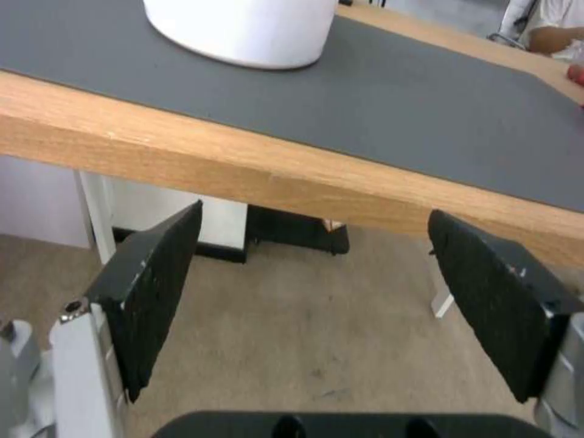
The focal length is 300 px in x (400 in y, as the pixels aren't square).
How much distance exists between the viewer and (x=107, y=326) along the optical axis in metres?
0.076

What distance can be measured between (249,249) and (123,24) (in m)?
0.959

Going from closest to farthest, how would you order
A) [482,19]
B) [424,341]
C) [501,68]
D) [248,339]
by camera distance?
[501,68] → [248,339] → [424,341] → [482,19]

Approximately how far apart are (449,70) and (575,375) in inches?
17.59

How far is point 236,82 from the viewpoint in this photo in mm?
251

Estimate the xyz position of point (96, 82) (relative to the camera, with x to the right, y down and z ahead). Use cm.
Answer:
(-13.5, -7.3, 20.5)

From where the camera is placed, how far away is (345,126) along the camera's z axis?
0.245 meters

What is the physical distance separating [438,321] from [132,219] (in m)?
1.206

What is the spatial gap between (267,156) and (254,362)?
0.819m

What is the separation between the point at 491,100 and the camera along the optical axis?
391 millimetres

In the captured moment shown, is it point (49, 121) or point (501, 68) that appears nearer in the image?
point (49, 121)

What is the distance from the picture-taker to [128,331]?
78mm

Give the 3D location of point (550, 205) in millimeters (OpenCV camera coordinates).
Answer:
(214, -10, 239)

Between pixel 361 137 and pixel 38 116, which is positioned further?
pixel 361 137

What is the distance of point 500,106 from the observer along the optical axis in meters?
0.379

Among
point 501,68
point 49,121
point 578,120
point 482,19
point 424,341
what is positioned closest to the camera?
point 49,121

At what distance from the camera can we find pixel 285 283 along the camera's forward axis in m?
1.136

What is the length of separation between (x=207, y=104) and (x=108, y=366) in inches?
6.79

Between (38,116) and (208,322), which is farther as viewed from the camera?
(208,322)

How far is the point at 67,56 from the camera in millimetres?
218

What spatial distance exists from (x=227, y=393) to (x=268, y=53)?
781 millimetres

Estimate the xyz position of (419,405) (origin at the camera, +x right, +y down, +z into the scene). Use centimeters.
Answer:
(42.0, 44.6, 94.9)

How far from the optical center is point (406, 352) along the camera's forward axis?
105.6cm
